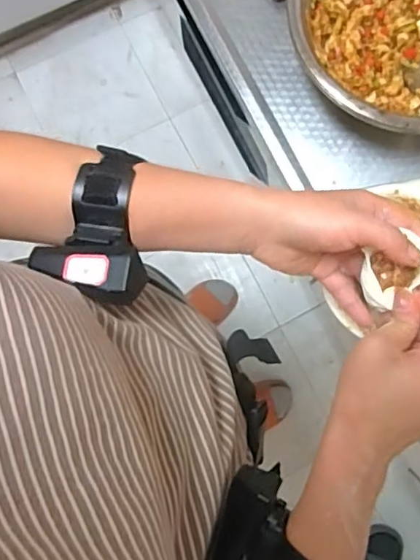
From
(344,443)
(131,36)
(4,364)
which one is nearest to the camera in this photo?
(4,364)

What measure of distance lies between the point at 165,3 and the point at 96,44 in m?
0.224

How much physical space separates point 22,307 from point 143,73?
1.343 m

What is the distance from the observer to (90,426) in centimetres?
29.2

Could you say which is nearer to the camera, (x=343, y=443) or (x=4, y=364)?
(x=4, y=364)

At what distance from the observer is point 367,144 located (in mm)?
588

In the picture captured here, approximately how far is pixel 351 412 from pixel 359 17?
1.396ft

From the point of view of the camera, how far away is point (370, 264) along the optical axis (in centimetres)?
37.8

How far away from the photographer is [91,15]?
5.028 ft

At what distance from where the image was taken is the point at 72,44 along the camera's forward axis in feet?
4.951

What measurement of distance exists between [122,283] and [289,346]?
41.83 inches

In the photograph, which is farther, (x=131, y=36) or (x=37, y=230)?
(x=131, y=36)

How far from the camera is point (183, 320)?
0.468 metres

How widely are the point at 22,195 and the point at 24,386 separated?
15.0 centimetres

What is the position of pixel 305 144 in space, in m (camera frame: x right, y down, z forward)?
(0.105, -0.148, 0.591)

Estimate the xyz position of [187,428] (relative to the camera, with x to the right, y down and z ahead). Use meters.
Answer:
(-0.012, 0.095, 0.391)

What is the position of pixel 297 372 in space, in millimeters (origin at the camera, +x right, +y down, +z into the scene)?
(213, 217, 1365)

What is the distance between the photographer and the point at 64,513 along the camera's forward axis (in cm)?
26.9

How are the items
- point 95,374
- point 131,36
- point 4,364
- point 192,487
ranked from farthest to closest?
point 131,36 > point 192,487 > point 95,374 > point 4,364

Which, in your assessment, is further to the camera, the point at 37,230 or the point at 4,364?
the point at 37,230

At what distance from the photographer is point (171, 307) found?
0.467 m

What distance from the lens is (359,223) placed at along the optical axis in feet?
1.088

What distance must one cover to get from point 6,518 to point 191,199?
0.649ft
